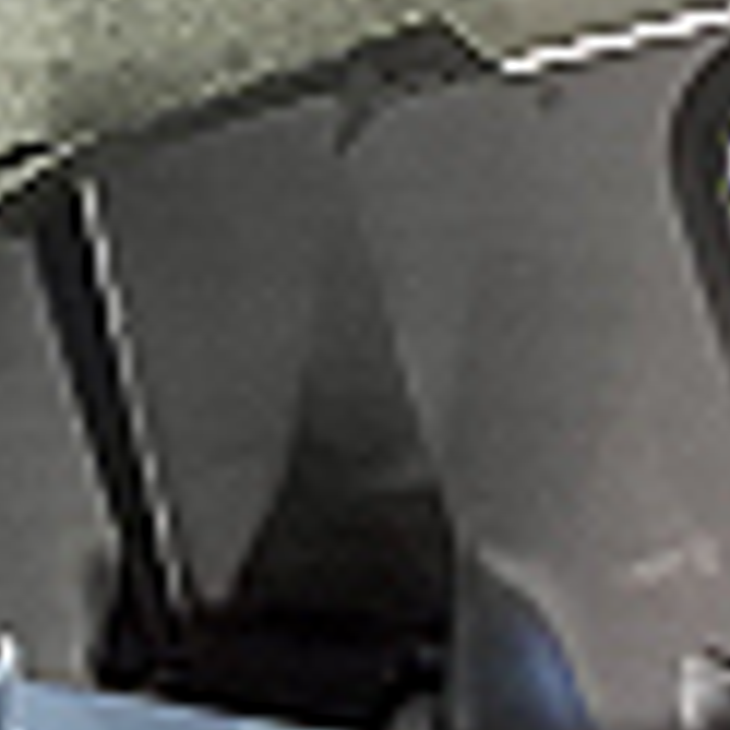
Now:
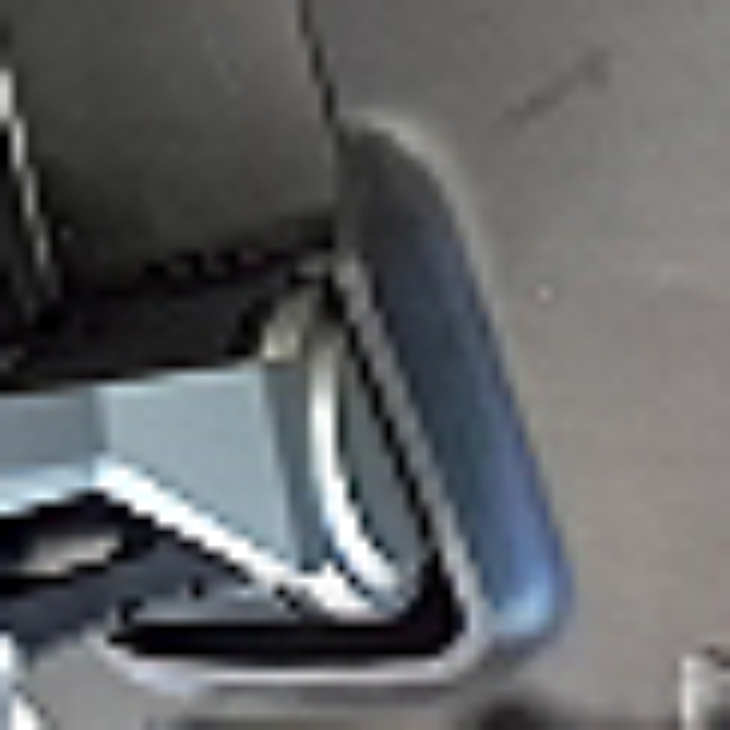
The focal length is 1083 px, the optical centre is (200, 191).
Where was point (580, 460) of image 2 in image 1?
out of view
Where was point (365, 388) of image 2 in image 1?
out of view
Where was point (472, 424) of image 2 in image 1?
out of view
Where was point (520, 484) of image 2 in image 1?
out of view
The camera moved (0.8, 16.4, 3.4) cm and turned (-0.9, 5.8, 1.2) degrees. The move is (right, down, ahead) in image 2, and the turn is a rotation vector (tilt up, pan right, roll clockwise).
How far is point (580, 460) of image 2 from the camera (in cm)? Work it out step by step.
Same point in image 1: out of view, so can't triangulate
Depth by eye: about 40.3 cm
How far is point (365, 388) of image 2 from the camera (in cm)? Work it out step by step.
Same point in image 1: out of view, so can't triangulate
Depth by eye: about 39.4 cm
